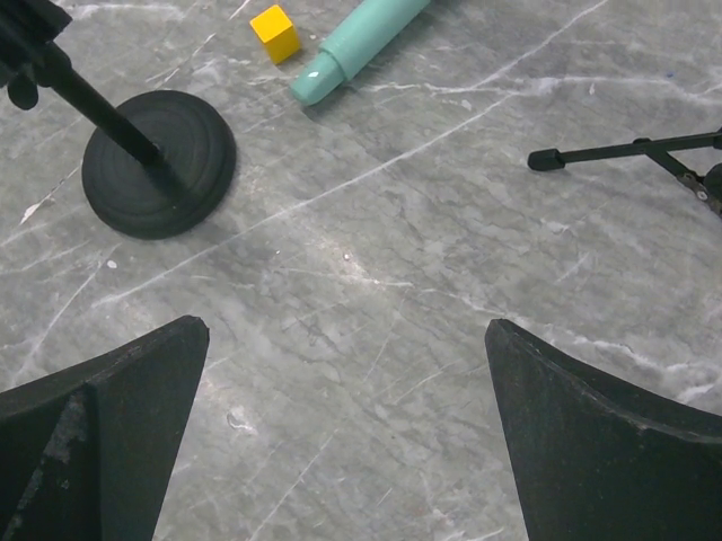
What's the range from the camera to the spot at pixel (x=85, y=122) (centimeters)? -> 38.7 cm
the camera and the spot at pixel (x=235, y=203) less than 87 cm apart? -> yes
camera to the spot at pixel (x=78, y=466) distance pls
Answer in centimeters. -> 8.5 cm
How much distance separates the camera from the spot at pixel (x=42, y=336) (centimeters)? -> 34.5 cm
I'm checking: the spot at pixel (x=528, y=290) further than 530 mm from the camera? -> no
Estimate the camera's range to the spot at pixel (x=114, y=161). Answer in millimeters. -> 352 mm
